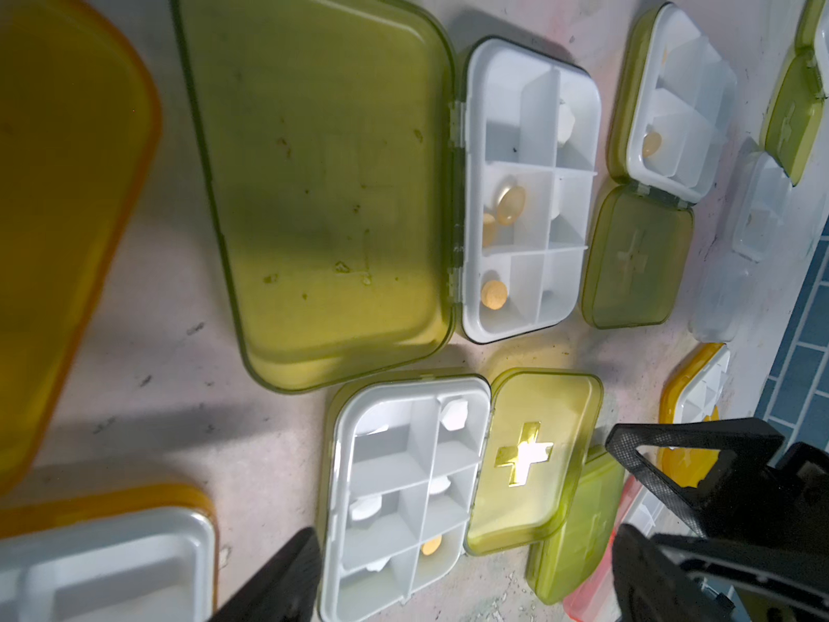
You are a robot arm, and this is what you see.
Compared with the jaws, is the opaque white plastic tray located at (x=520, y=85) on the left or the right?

right

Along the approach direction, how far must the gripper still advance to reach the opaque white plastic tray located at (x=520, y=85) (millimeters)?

77 millimetres

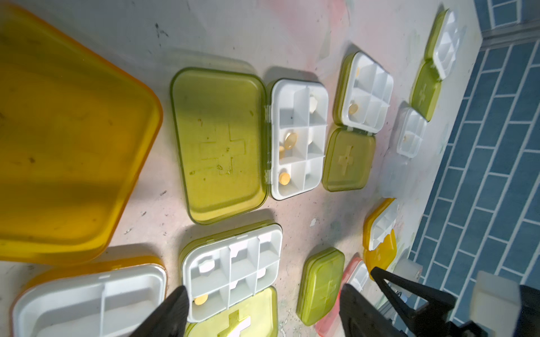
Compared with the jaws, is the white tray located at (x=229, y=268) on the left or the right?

left

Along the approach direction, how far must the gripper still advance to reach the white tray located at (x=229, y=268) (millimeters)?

52 millimetres

